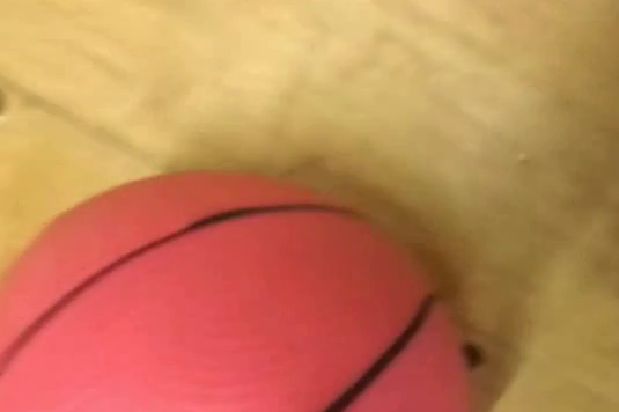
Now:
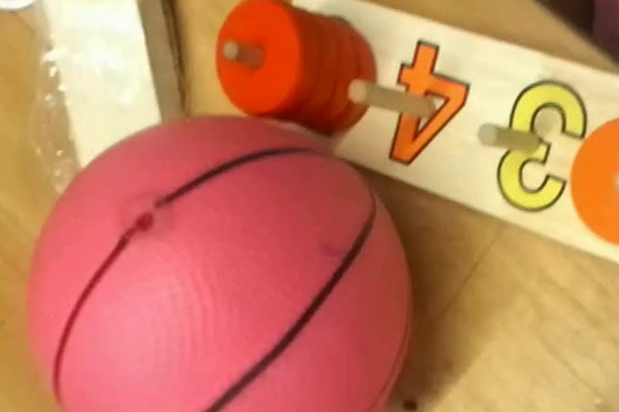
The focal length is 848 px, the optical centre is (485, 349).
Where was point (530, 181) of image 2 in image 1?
out of view
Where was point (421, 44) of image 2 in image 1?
out of view
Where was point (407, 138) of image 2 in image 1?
out of view
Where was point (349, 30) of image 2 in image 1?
out of view
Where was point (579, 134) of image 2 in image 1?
out of view
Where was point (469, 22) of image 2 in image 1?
out of view
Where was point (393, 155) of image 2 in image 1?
out of view
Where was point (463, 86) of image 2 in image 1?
out of view
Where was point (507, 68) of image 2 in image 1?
out of view
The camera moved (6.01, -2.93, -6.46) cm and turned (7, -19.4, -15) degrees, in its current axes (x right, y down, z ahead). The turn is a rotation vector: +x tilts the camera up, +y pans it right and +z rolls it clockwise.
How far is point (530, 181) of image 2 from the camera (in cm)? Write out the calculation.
Match in image 1: out of view, so can't triangulate
Estimated depth ~ 27.8 cm
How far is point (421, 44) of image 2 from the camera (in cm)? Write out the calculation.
Match in image 1: out of view, so can't triangulate
Estimated depth ~ 28.8 cm
